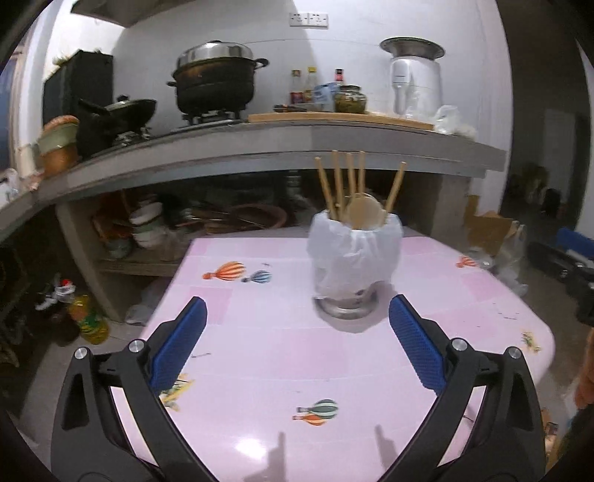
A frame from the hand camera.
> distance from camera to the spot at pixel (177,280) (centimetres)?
45.2 cm
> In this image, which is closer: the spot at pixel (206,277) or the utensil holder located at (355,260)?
the utensil holder located at (355,260)
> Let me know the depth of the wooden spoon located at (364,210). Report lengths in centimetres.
33.8 cm
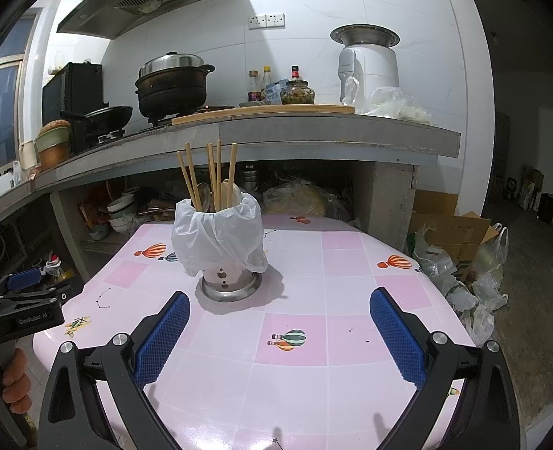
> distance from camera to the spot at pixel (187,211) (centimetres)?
31.1 cm
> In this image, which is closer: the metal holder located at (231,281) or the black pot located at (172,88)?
the metal holder
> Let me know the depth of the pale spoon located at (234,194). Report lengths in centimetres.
33.9 cm
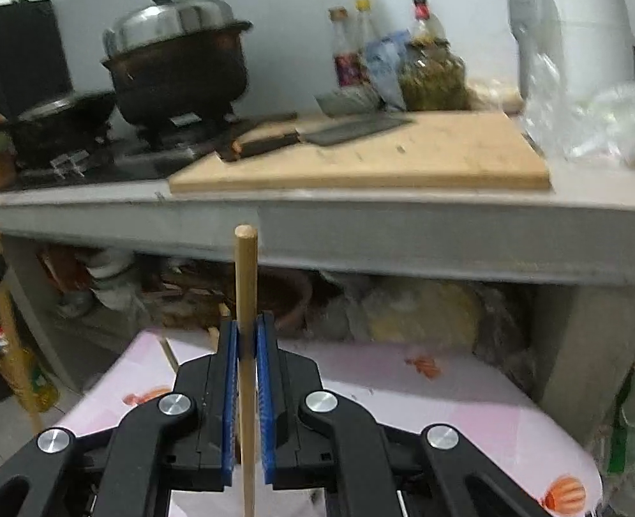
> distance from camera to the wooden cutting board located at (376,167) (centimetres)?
40.0 cm
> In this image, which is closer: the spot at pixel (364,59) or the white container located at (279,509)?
the white container located at (279,509)
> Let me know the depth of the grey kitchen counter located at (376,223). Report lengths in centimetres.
39.2 cm
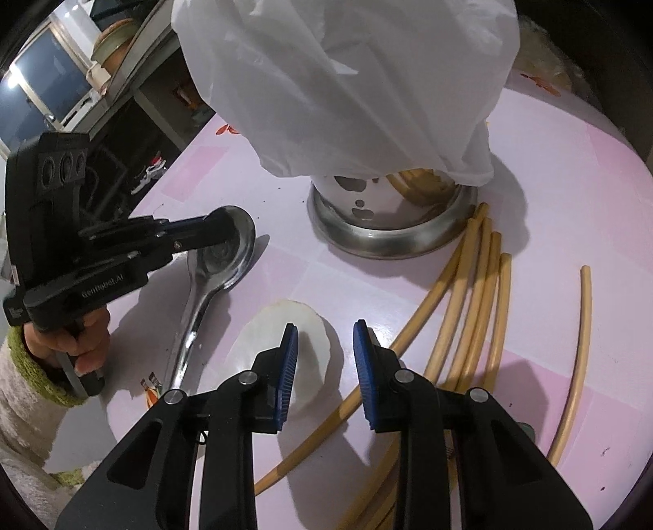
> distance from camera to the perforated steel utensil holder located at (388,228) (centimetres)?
13.5 cm
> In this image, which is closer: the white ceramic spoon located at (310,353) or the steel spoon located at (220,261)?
the white ceramic spoon
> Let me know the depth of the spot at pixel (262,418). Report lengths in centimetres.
6.4 cm
